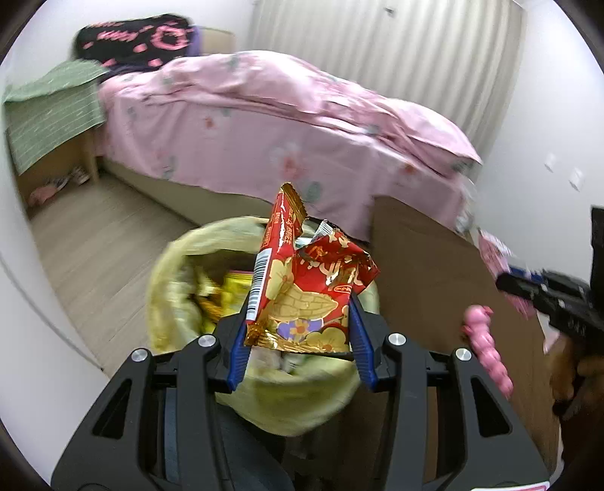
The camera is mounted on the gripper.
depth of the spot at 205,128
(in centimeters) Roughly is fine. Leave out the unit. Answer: 64
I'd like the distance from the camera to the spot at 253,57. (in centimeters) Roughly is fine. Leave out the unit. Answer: 49
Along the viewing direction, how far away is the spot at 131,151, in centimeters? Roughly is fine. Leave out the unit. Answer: 85
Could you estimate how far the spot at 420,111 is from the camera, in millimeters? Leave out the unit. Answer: 464
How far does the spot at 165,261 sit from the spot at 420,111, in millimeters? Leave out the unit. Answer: 621
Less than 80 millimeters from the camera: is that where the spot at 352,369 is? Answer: No.
